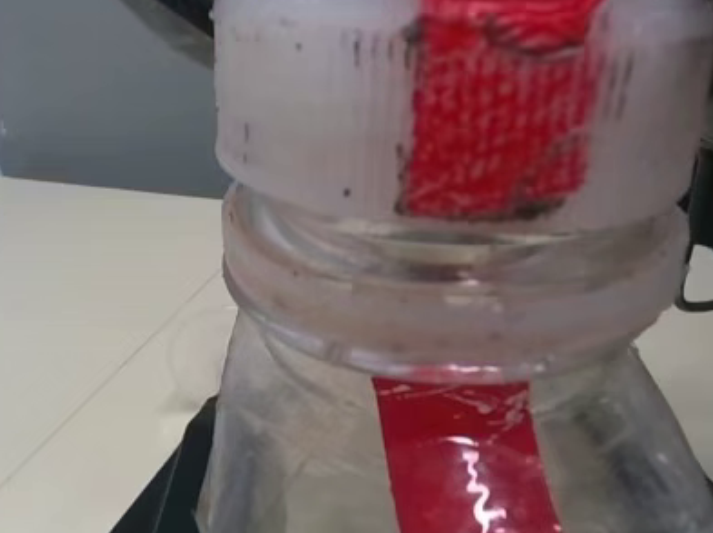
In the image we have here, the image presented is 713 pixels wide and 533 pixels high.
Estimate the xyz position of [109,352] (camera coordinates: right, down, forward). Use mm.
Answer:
(-154, 54, 445)

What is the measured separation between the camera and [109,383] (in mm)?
414

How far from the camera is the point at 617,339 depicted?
0.063 metres

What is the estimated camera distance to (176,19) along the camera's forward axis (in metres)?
0.066

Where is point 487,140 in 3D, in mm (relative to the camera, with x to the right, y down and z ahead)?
(11, -10, 59)

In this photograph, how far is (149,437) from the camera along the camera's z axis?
37.0 cm

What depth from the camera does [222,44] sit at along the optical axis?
0.062 m

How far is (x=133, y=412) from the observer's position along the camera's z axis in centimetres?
38.9

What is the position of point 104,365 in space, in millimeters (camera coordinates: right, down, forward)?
(-154, 61, 432)

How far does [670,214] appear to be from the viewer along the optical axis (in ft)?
0.212

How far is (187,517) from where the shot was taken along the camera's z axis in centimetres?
6.5

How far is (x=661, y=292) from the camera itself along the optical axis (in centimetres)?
6.4
